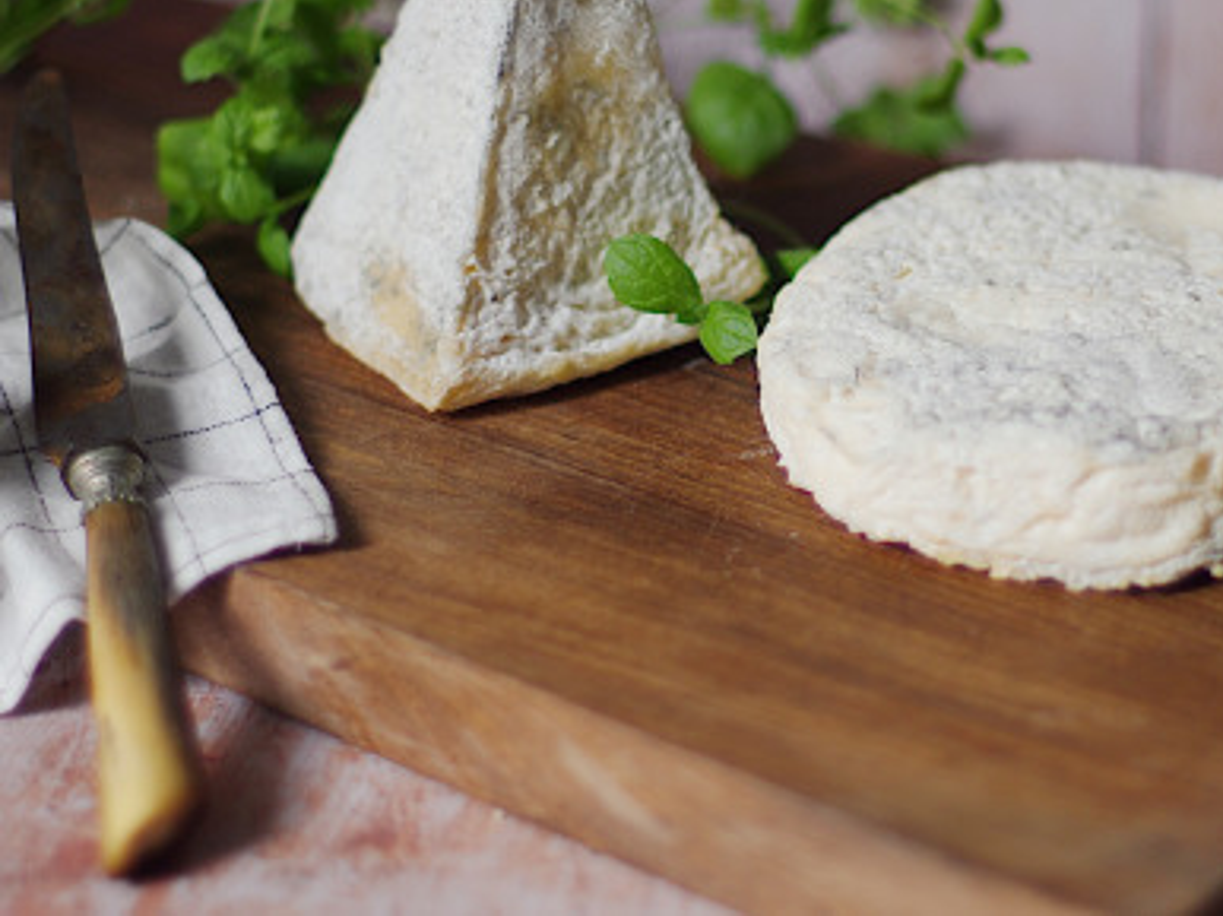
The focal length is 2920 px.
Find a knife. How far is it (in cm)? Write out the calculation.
Location: (102, 496)
Edges: (39, 77), (160, 851)
Size in the image = √((160 - 39)² + (851 - 77)²) = 783 px
Real size ≈ 14.0 cm
Distance = focal length × real size / size in the image = 2920 × 14.0 / 783 = 52.2 cm
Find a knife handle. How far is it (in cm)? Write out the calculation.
Location: (131, 670)
Edges: (109, 448), (150, 857)
Size in the image = √((150 - 109)² + (857 - 448)²) = 411 px
Real size ≈ 6.6 cm
Distance = focal length × real size / size in the image = 2920 × 6.6 / 411 = 46.9 cm
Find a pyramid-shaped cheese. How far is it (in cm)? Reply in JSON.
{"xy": [508, 160], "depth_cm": 56.5}
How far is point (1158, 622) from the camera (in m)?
0.494
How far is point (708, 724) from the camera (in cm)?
46.6
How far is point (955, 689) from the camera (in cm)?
47.6
